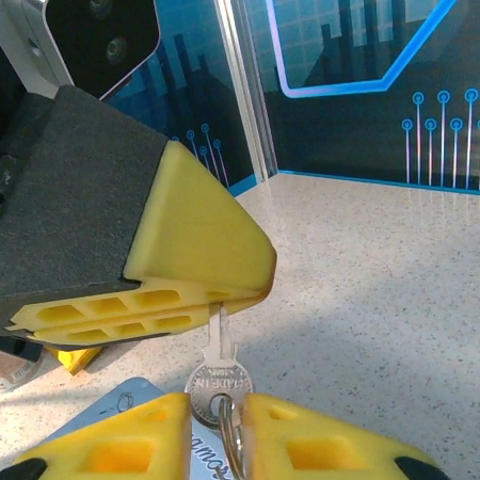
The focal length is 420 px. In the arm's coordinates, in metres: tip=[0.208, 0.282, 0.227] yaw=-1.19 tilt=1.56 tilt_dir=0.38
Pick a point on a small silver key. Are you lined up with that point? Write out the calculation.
Small silver key: pixel (220, 376)
Going straight down, the gripper lands at: (220, 424)
Error right in the picture: about 0.002 m
Error up in the picture: about 0.010 m
Picture right, in the arm's axes = (cos(yaw), sin(yaw)) = (cos(-1.19), sin(-1.19)) = (0.372, -0.928)
Picture up, in the arm's axes = (-sin(yaw), cos(yaw)) = (0.928, 0.372)
Move = error right * picture right + error up * picture up = 0.002 * (0.372, -0.928) + 0.010 * (0.928, 0.372) = (0.010, 0.002) m
Target = tip + move = (0.208, 0.282) + (0.010, 0.002) = (0.218, 0.284) m
Length of the move = sqrt(0.010^2 + 0.002^2) = 0.010 m
Lined up (within 0.02 m)? 0.010 < 0.02, so yes
